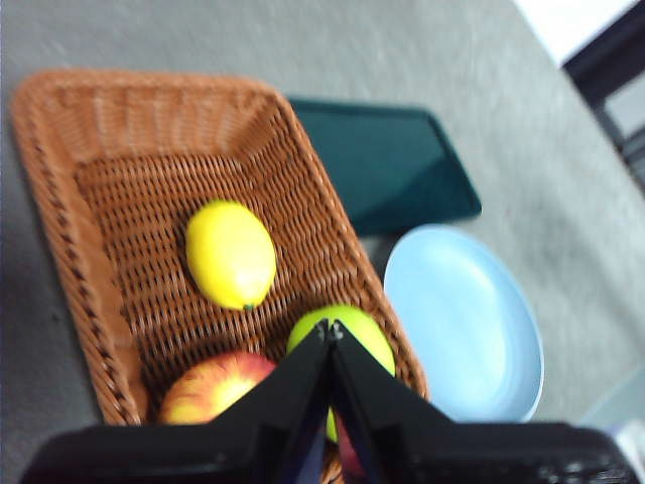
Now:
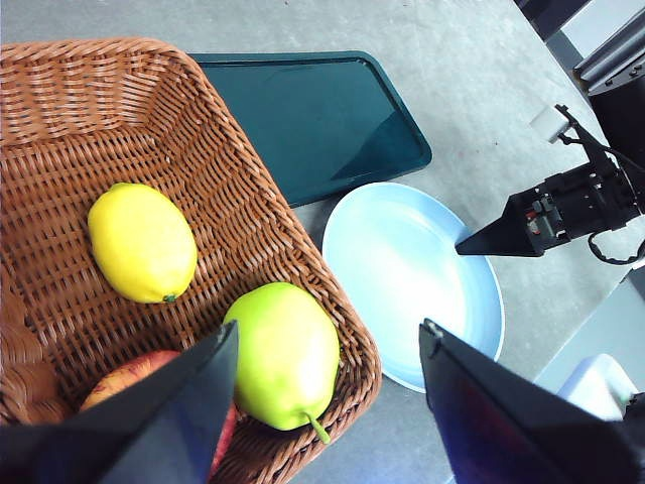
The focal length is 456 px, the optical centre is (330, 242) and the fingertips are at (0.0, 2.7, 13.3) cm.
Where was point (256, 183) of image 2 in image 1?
[330, 214]
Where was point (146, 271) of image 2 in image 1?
[233, 280]
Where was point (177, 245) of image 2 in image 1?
[262, 260]
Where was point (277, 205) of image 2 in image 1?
[347, 236]
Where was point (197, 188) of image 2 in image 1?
[274, 212]
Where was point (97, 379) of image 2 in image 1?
[176, 372]
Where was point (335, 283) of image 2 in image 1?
[392, 315]
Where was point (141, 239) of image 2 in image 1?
[234, 251]
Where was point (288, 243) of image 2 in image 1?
[353, 272]
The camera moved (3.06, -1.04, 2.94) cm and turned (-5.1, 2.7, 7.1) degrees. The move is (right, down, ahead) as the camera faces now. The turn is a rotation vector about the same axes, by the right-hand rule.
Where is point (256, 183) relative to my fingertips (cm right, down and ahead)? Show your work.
Match in image 1: (330, 214)
Lens distortion: small
Corrected for the turn = (330, 214) rotated by (5.1, -2.7, -7.1) degrees = (302, 175)
Parallax in x = 302 − 256 = 46 px
Pixels from centre = 302 − 330 = -28 px
Depth = (focal length × move right − pixels from centre × move ahead) / parallax = (456 × 3.06 − (-28) × 2.94) / 46 = (1395.36 − (-82.32)) / 46 = 1477.68 / 46 = 32.1 cm
Right of the camera = (x − centre x) × depth / focal length = (256 − 330) × 32.1 / 456 = -5.2 cm
Down from the camera = (y − centre y) × depth / focal length = (183 − 242) × 32.1 / 456 = -4.2 cm
From the fingertips = (right, down, depth) − fingertips = (-5.2, -4.2, 32.1) − (0.0, 2.7, 13.3) = (-5.2, -6.9, 18.8) cm
Is that point where the fingertips would close? no
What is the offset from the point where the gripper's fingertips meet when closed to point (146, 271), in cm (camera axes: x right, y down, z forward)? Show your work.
Match in image 1: (233, 280)
Lens distortion: small
Corrected for the turn = (233, 280) rotated by (5.1, -2.7, -7.1) degrees = (214, 253)
Parallax in x = 214 − 146 = 68 px
Pixels from centre = 214 − 330 = -116 px
Depth = (focal length × move right − pixels from centre × move ahead) / parallax = (456 × 3.06 − (-116) × 2.94) / 68 = (1395.36 − (-341.04)) / 68 = 1736.4 / 68 = 25.5 cm
Right of the camera = (x − centre x) × depth / focal length = (146 − 330) × 25.5 / 456 = -10.3 cm
Down from the camera = (y − centre y) × depth / focal length = (271 − 242) × 25.5 / 456 = 1.6 cm
From the fingertips = (right, down, depth) − fingertips = (-10.3, 1.6, 25.5) − (0.0, 2.7, 13.3) = (-10.3, -1.1, 12.2) cm
Is that point where the fingertips would close? no
